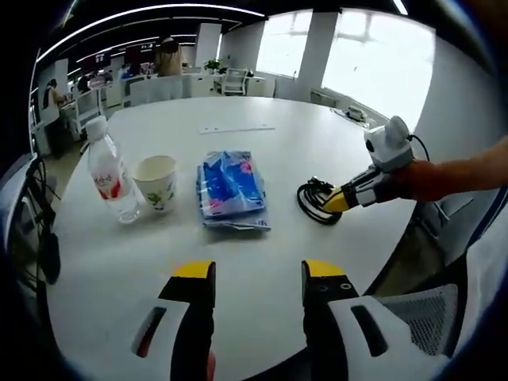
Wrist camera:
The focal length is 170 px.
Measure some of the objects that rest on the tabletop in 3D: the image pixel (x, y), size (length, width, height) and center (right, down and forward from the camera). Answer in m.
1. blue tissue pack: [230, 191]; [0.194, 0.118, 0.048]; [-0.043, -0.014, 0.301] m

